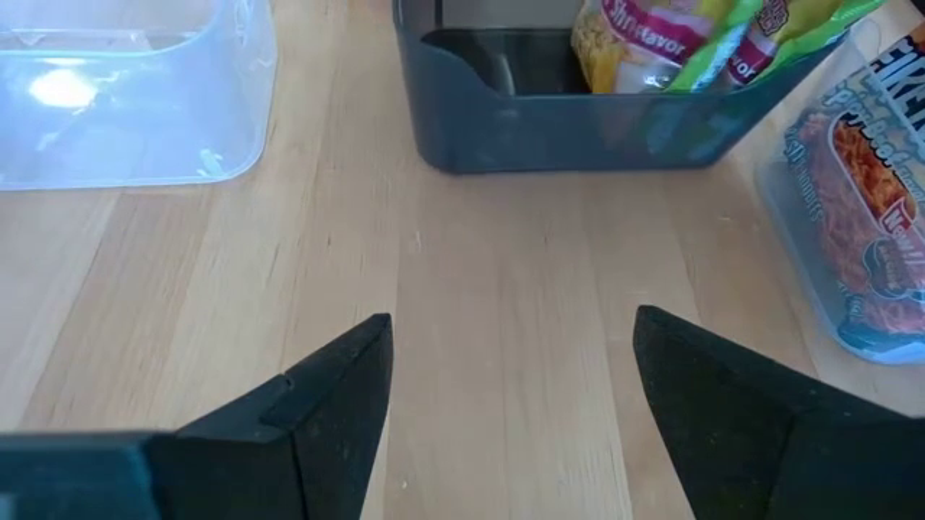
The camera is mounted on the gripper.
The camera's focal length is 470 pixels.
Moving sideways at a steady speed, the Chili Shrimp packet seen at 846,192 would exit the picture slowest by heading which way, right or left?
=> left
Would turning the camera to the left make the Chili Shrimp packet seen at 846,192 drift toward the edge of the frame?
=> yes
